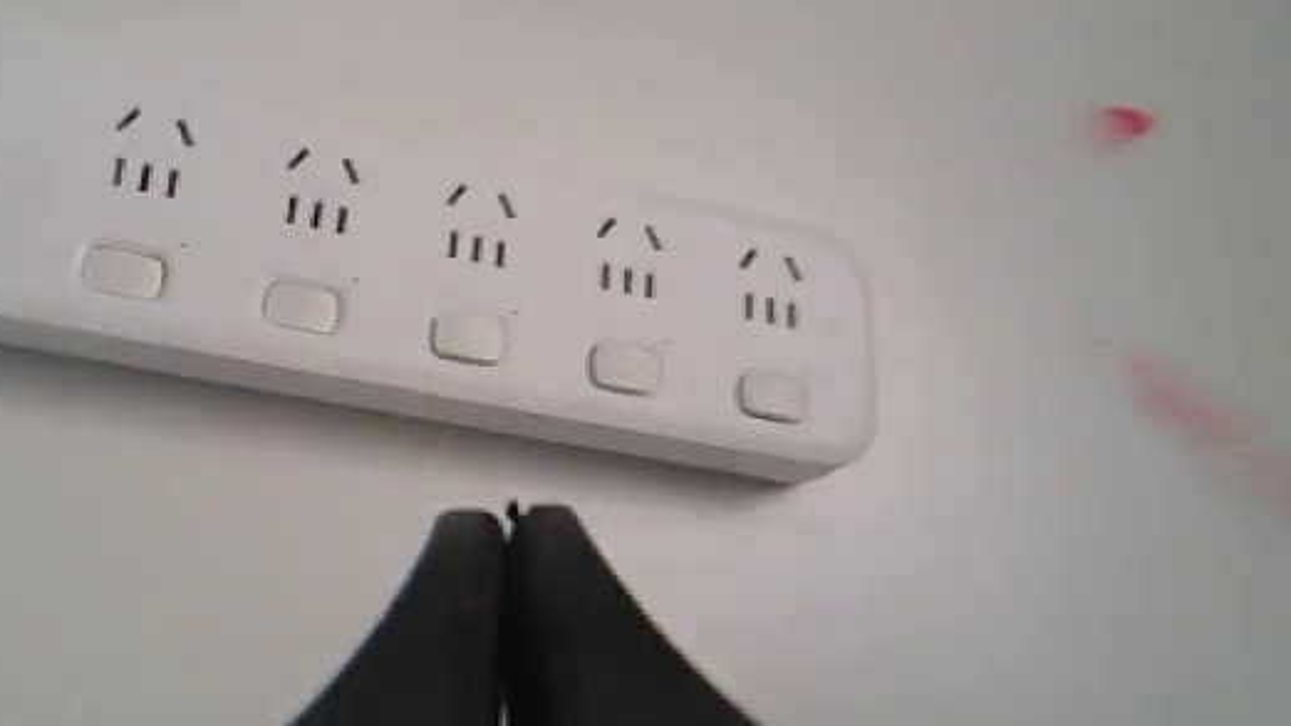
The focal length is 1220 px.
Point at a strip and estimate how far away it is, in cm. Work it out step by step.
Pixel: (385, 263)
Edges: (369, 408), (417, 145)
Size in pixels = sqrt((417 - 369)^2 + (408 - 145)^2) = 267 px
True size: about 6.7 cm
Distance = focal length * true size / size in pixels = 1220 * 6.7 / 267 = 30.6 cm
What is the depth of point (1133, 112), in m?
0.413
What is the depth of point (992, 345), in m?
0.366
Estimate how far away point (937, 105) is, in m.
0.392
